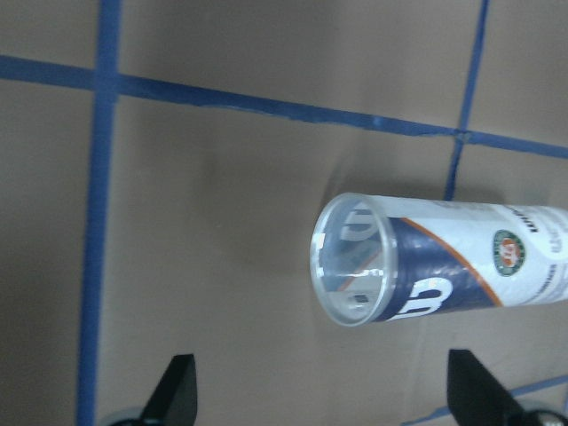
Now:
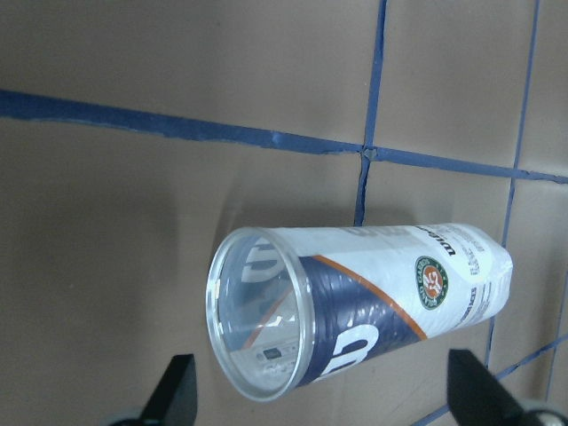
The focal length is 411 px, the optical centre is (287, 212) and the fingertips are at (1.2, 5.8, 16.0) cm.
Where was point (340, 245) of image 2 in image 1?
[425, 212]
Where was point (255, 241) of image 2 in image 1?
[354, 206]
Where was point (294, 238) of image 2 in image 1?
[386, 203]
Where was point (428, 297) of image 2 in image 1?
[503, 265]
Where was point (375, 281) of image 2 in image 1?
[453, 244]
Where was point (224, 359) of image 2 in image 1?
[322, 295]
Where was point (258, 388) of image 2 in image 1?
[347, 317]
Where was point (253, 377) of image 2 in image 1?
[343, 310]
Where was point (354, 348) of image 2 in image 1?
[429, 295]
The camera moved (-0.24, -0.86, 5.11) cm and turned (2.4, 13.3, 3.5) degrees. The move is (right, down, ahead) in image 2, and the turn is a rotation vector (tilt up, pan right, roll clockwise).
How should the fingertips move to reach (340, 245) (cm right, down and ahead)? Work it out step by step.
Same point in image 1: (425, 212)
Lens distortion: small
Corrected for the turn = (425, 212) rotated by (-2.4, -13.3, -3.5) degrees = (325, 224)
Parallax in y = 224 - 245 = -21 px
Pixels from centre = 224 - 212 = 12 px
Depth = (focal length · move down - pixels from centre · move ahead) / parallax = (411 · (-0.86) - 12 · 5.11) / (-21) = (-353.46 - 61.32) / (-21) = -414.78 / (-21) = 19.8 cm
Right of the camera = (x - centre x) · depth / focal length = (340 - 287) · 19.8 / 411 = 2.6 cm
Down from the camera = (y - centre y) · depth / focal length = (245 - 212) · 19.8 / 411 = 1.6 cm
Offset = (right, down, depth) - fingertips = (2.6, 1.6, 19.8) - (1.2, 5.8, 16.0) = (1.4, -4.2, 3.8) cm
If I closed now, would that point be between the fingertips? no
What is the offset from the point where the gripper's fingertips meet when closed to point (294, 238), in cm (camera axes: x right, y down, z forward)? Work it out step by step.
Same point in image 1: (386, 203)
Lens distortion: small
Corrected for the turn = (386, 203) rotated by (-2.4, -13.3, -3.5) degrees = (289, 217)
Parallax in y = 217 - 238 = -21 px
Pixels from centre = 217 - 212 = 5 px
Depth = (focal length · move down - pixels from centre · move ahead) / parallax = (411 · (-0.86) - 5 · 5.11) / (-21) = (-353.46 - 25.55) / (-21) = -379.01 / (-21) = 18.0 cm
Right of the camera = (x - centre x) · depth / focal length = (294 - 287) · 18.0 / 411 = 0.3 cm
Down from the camera = (y - centre y) · depth / focal length = (238 - 212) · 18.0 / 411 = 1.1 cm
Offset = (right, down, depth) - fingertips = (0.3, 1.1, 18.0) - (1.2, 5.8, 16.0) = (-0.9, -4.7, 2.0) cm
If I closed now, would that point be between the fingertips? no
